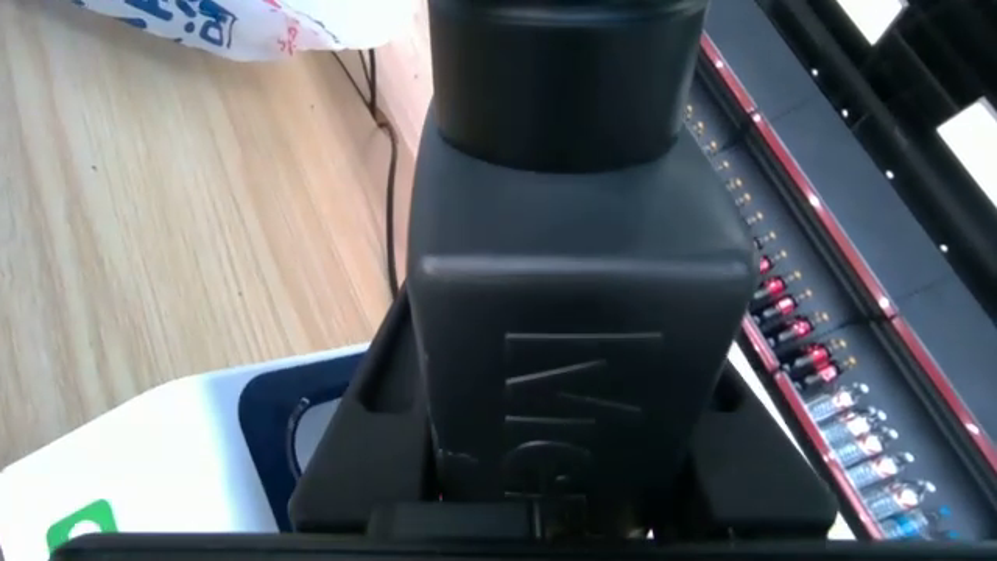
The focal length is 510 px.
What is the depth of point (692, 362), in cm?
6.1
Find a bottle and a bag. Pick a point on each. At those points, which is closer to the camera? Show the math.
Bottle: at (880, 468), depth: about 152.2 cm
Bag: at (246, 30), depth: about 26.1 cm
Compare the depths: 26.1 < 152.2
Answer: bag
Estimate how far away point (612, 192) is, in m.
0.06
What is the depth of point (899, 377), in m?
1.61
